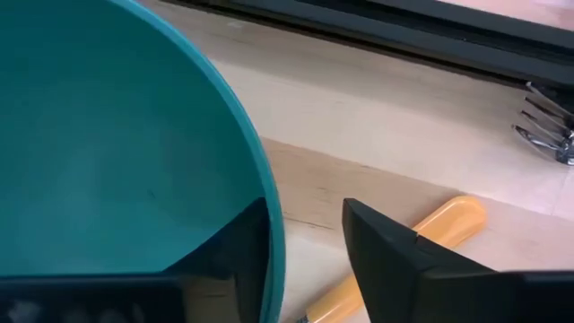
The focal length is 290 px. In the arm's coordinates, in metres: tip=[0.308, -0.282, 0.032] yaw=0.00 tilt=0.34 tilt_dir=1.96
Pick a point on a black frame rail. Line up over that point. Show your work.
Black frame rail: pixel (377, 31)
Spot straight below the gripper: (318, 195)
Offset right in the picture ≈ 0.026 m
Offset up in the picture ≈ 0.075 m
Picture right, in the arm's axes = (cos(yaw), sin(yaw)) = (cos(0.00), sin(0.00)) = (1.000, 0.000)
Picture up, in the arm's axes = (-sin(yaw), cos(yaw)) = (0.000, 1.000)
Move = offset right × picture right + offset up × picture up = 0.026 × (1.000, 0.000) + 0.075 × (0.000, 1.000) = (0.026, 0.075) m
Target = tip + move = (0.308, -0.282) + (0.026, 0.075) = (0.334, -0.207) m
Distance to move = √(0.026² + 0.075²) = 0.079 m
Already lined up (within 0.02 m)? 0.079 ≥ 0.02, so no
